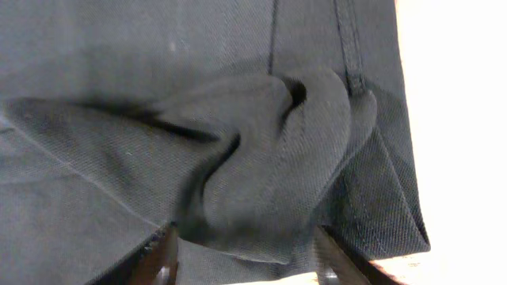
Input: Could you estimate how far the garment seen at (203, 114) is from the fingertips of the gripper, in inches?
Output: Distance from the claw tips to the garment is estimated at 2.1in.
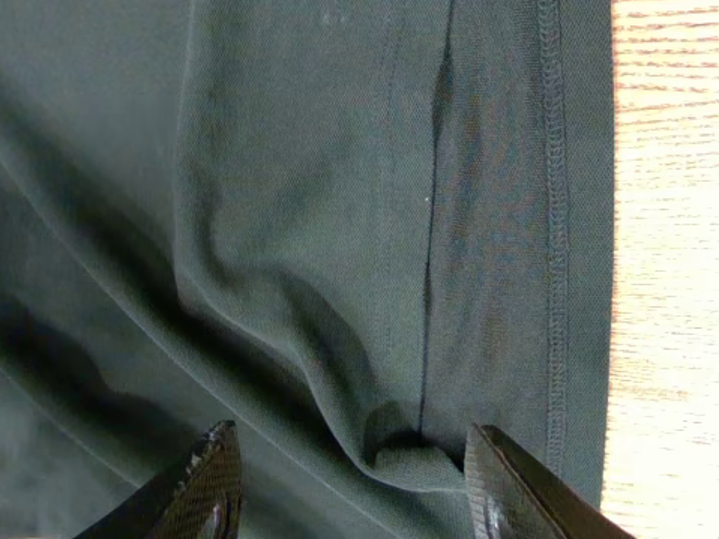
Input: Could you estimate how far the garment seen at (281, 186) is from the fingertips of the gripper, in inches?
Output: Distance from the claw tips to the garment seen at (281, 186) is estimated at 4.6in.
